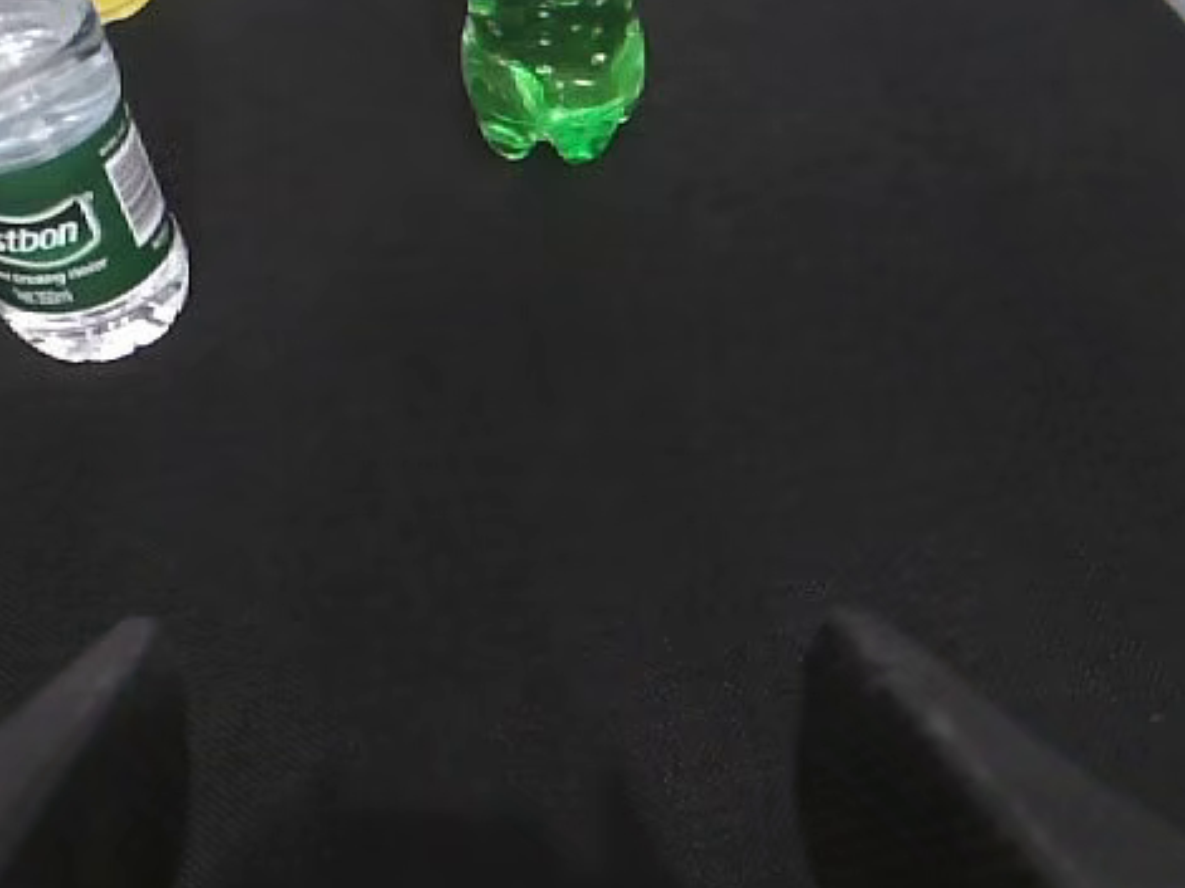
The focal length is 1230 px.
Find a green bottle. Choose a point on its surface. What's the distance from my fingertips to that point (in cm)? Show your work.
Where the fingertips would meet: at (496, 713), depth ≈ 12.1 cm
Green bottle: at (552, 26), depth ≈ 37.6 cm
Forward = object depth − fingertip depth = 37.6 − 12.1 = 25.5 cm
Right of the fingertips ≈ 1.4 cm
Down from the fingertips ≈ -15.5 cm
Total distance = √(forward² + right² + down²) = √(25.5² + 1.4² + (-15.5)²) = 29.9 cm
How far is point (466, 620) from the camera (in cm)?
31.3
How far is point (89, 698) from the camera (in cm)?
9.9
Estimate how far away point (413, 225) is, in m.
0.394
